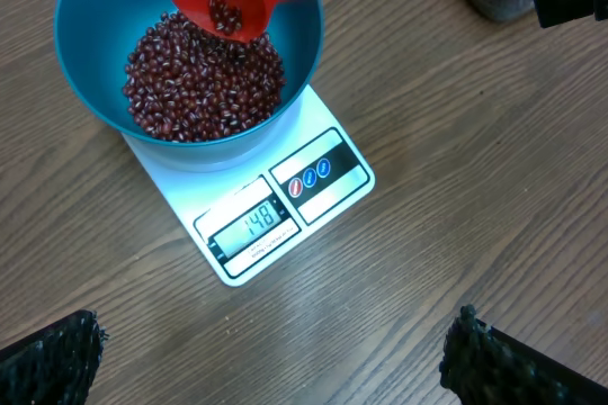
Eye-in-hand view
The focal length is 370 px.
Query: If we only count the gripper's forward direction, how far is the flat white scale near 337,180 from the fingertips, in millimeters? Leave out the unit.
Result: 211
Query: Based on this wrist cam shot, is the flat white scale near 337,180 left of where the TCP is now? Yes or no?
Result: no
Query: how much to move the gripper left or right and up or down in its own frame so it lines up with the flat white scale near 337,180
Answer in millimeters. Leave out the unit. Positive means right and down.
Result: (48, 45)
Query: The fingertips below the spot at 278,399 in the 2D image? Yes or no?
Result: no
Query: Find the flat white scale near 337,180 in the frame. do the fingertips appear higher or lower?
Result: lower
